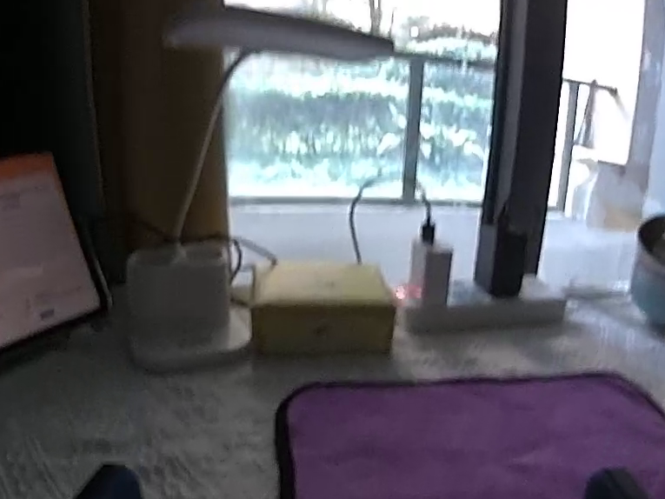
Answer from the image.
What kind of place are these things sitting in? They are on a pale, mottled grey surface beside a window.
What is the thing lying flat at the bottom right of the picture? A purple cloth with dark edging
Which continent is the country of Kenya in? Kenya is in Africa.
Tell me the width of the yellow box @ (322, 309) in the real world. about 0.118 m
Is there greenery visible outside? Yes, there is greenery outside, behind a railing.
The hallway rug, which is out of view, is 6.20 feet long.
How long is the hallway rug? 6.20 feet
